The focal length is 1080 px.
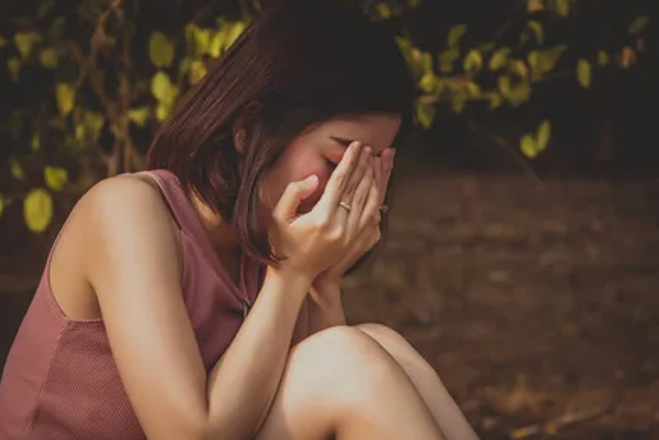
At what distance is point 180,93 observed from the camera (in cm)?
261

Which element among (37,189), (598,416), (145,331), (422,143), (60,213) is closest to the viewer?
(145,331)

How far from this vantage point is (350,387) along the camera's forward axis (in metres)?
1.55

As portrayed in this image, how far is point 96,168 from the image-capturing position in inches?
161

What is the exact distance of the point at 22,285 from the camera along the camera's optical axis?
210 inches

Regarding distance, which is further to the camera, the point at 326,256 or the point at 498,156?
the point at 498,156

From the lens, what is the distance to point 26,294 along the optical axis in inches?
201

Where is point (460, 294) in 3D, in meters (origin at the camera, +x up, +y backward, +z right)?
(-0.38, -5.52, 0.67)

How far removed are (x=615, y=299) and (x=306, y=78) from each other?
3.96 meters

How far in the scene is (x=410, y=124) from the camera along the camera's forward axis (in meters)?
1.90

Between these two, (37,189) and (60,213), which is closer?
(37,189)

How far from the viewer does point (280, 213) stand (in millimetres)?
1676

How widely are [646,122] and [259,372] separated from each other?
7542mm

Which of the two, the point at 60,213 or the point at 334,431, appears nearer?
the point at 334,431

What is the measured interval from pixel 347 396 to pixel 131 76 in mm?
1343

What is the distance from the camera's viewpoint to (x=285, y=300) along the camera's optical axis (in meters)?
1.62

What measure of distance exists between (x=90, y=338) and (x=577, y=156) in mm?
7297

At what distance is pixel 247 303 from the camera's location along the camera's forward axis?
182 cm

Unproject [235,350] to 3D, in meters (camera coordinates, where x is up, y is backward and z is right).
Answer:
(-0.19, -1.56, -0.14)

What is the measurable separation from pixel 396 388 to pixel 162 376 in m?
0.34

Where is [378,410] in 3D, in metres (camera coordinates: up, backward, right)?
(-0.27, -1.54, 0.07)

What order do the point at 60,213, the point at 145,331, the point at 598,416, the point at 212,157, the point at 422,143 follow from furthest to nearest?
the point at 422,143
the point at 60,213
the point at 598,416
the point at 212,157
the point at 145,331

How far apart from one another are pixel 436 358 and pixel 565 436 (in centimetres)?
106
